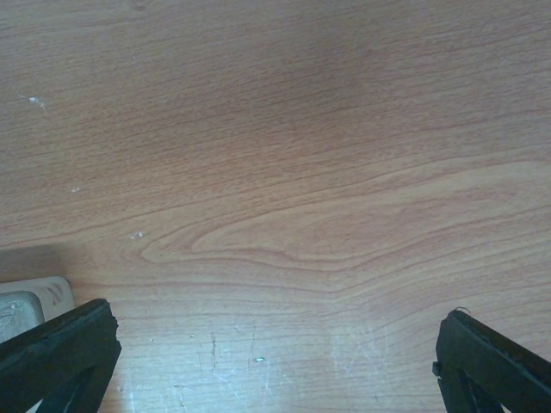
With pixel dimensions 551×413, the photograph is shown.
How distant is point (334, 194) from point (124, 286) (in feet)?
0.382

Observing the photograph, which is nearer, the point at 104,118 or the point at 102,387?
the point at 102,387

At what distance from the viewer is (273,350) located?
0.568 ft

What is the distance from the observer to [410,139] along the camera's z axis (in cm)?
16.0

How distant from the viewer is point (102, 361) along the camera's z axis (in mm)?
86

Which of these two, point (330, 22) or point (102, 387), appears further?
point (330, 22)

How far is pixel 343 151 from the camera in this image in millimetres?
161

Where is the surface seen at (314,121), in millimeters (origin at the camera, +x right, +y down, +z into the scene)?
(18, -40, 160)

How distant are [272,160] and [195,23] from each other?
7.3 cm

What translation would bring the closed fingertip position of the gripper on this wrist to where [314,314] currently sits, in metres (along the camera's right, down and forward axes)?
(0.019, 0.021, 0.075)

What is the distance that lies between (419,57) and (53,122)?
178mm

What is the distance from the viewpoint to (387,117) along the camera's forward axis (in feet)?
0.521

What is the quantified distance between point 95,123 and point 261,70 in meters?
0.085

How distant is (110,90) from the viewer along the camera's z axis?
16.2 cm

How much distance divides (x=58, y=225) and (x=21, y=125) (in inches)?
2.07

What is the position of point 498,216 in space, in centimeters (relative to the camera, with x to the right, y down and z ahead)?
(10.8, 0.5, 16.2)

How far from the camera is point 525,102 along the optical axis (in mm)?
156

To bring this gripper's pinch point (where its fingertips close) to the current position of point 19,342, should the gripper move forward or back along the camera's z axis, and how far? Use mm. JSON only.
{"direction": "back", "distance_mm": 30}

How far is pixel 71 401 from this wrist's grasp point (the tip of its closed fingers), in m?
0.053

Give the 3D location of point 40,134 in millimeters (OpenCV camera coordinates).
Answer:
(-116, -35, 165)

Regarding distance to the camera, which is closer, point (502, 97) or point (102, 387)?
point (102, 387)

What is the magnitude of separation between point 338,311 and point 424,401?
0.219ft

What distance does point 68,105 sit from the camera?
163mm

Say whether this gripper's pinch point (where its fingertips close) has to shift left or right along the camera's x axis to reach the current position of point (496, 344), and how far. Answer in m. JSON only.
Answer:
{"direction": "right", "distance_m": 0.046}

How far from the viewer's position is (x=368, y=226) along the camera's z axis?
0.540 ft
